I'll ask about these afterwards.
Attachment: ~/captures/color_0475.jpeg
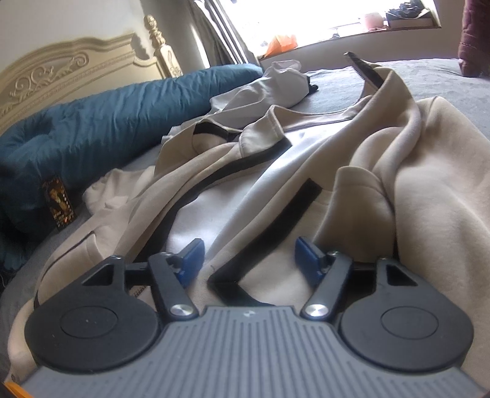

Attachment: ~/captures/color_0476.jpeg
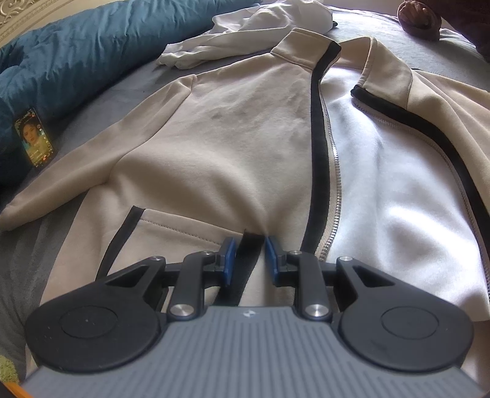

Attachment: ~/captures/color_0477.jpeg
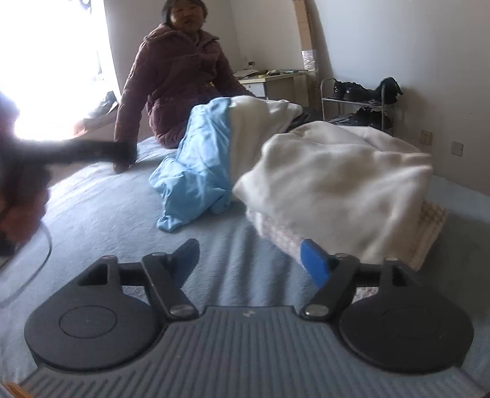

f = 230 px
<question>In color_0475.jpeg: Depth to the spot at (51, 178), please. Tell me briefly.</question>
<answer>That's 49.5 centimeters.</answer>
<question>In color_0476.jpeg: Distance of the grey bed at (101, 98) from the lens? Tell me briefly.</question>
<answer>Roughly 47.6 centimeters from the viewpoint.</answer>
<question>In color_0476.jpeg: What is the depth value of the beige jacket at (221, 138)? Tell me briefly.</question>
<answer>Looks like 20.0 centimeters.</answer>
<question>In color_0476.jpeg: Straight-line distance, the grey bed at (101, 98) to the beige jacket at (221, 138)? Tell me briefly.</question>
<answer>About 49.9 centimeters.</answer>
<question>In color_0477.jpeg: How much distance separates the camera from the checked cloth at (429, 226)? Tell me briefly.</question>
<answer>Roughly 24.0 centimeters.</answer>
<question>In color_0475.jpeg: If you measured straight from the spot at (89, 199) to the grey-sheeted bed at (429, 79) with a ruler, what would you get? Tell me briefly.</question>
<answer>Straight line: 84.6 centimeters.</answer>
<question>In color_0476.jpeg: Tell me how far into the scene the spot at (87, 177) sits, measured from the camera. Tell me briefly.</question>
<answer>21.2 centimeters, roughly.</answer>
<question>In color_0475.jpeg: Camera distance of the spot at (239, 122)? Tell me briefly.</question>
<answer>46.9 centimeters from the camera.</answer>
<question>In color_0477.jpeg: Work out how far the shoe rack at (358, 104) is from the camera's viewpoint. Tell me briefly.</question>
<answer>Roughly 109.3 centimeters from the viewpoint.</answer>
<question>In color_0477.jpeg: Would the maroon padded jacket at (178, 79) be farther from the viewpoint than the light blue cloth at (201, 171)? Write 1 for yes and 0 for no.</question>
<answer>1</answer>
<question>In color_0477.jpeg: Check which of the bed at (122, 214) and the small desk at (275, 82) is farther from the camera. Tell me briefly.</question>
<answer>I think the small desk.</answer>
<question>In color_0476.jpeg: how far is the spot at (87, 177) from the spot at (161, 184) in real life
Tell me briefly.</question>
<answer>The distance is about 11.4 centimeters.</answer>
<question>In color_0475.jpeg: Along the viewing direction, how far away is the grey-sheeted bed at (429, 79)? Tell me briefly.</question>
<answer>That's 31.4 centimeters.</answer>
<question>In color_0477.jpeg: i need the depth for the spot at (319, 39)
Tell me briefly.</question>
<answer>126.9 centimeters from the camera.</answer>
